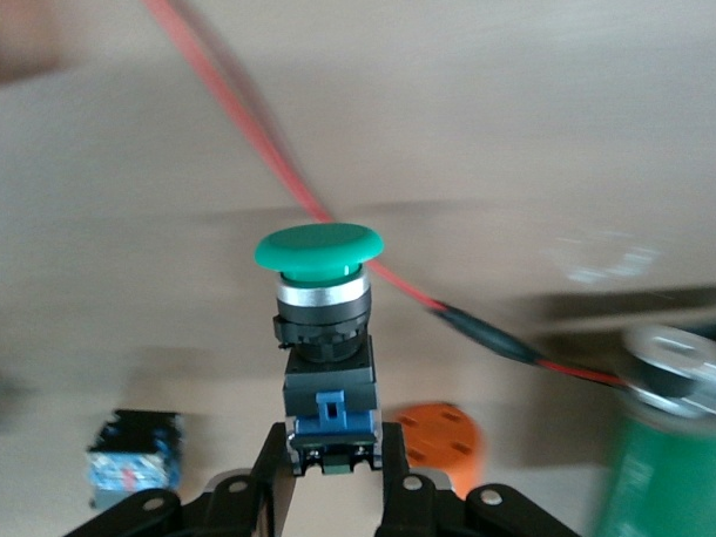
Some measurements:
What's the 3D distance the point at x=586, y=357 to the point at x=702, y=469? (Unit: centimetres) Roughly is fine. ~7 cm
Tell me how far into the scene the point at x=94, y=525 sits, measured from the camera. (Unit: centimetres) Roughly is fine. ~10 cm
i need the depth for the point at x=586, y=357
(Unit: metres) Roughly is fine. ~0.22 m
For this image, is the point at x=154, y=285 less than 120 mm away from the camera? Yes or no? no
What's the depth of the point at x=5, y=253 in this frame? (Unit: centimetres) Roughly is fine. ~19 cm
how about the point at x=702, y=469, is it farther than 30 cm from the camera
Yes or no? no
